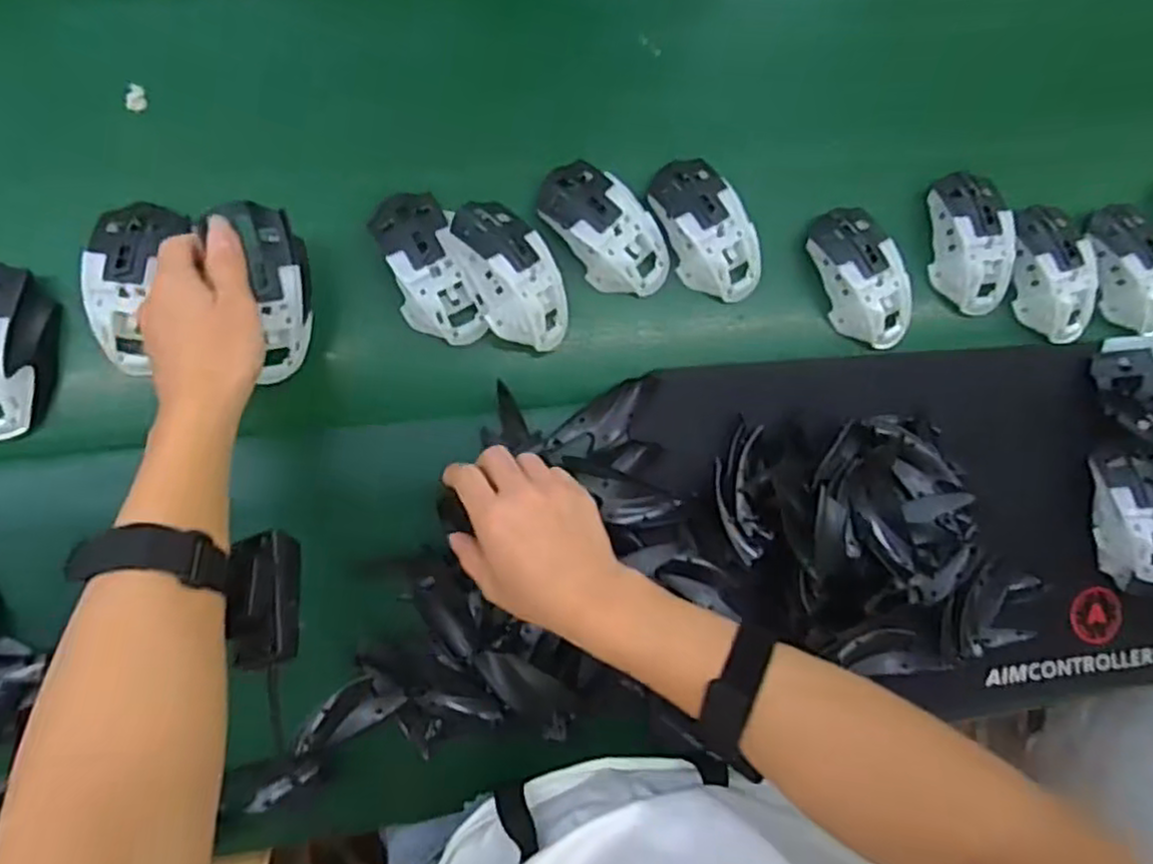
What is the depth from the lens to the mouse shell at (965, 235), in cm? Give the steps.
Opposite edges: (969, 172), (973, 316)
Actual size across the view ≈ 11.8 cm
Size in pixels = √((973 − 969)² + (316 − 172)²) = 144 px
Focal length ≈ 710 px
Depth = focal length × actual size ÷ size in pixels = 710 × 11.8 ÷ 144 = 58.2 cm
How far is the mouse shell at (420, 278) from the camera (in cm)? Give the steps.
Opposite edges: (396, 193), (455, 345)
Actual size across the view ≈ 11.9 cm
Size in pixels = √((455 − 396)² + (345 − 193)²) = 163 px
Depth = focal length × actual size ÷ size in pixels = 710 × 11.9 ÷ 163 = 51.8 cm
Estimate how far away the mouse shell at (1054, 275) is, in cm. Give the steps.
Opposite edges: (1058, 209), (1052, 344)
Actual size across the view ≈ 11.2 cm
Size in pixels = √((1058 − 1052)² + (344 − 209)²) = 135 px
Depth = focal length × actual size ÷ size in pixels = 710 × 11.2 ÷ 135 = 58.9 cm
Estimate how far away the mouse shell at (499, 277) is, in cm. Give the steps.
Opposite edges: (473, 203), (552, 351)
Actual size across the view ≈ 12.2 cm
Size in pixels = √((552 − 473)² + (351 − 203)²) = 168 px
Depth = focal length × actual size ÷ size in pixels = 710 × 12.2 ÷ 168 = 51.6 cm
